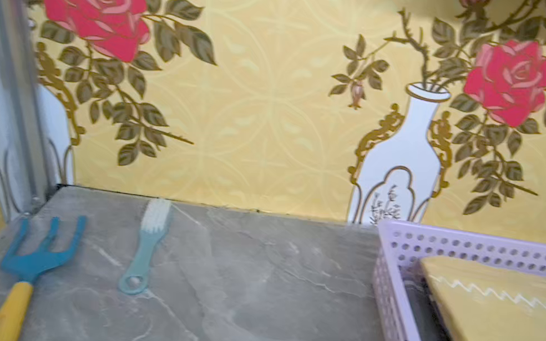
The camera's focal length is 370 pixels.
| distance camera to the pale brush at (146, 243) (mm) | 464 |
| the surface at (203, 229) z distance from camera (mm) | 513 |
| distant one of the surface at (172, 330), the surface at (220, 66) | surface at (220, 66) |
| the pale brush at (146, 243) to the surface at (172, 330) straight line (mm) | 132 |
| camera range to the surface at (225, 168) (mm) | 571 |
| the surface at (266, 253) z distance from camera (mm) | 484 |
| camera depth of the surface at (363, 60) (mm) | 509 |
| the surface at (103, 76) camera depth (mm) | 521 |
